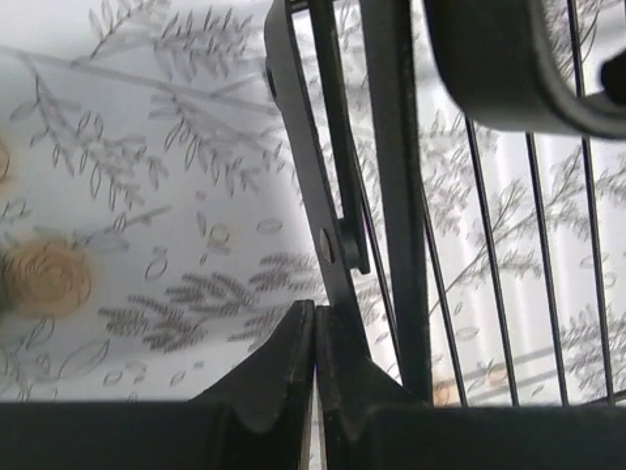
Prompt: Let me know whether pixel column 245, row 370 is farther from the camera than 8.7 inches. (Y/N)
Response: N

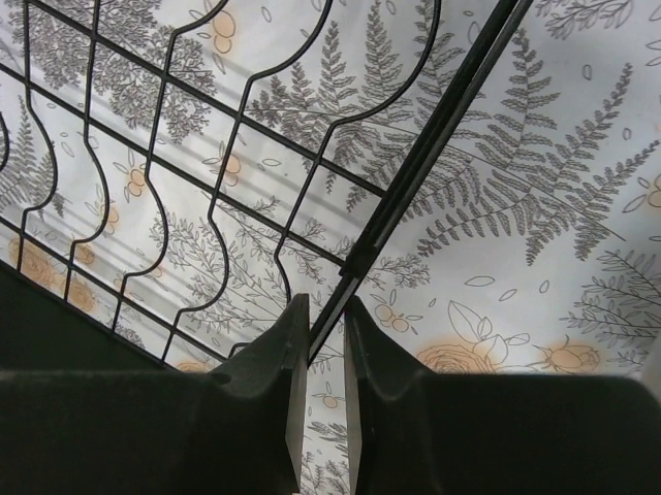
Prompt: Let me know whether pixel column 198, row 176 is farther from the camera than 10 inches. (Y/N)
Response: N

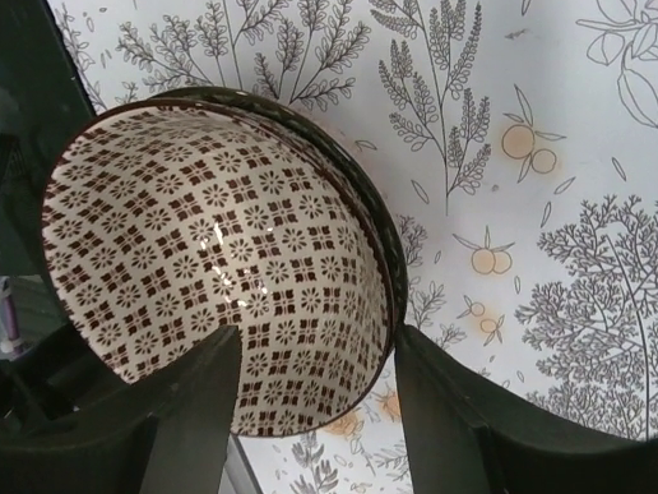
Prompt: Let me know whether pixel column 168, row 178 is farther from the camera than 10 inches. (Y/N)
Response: N

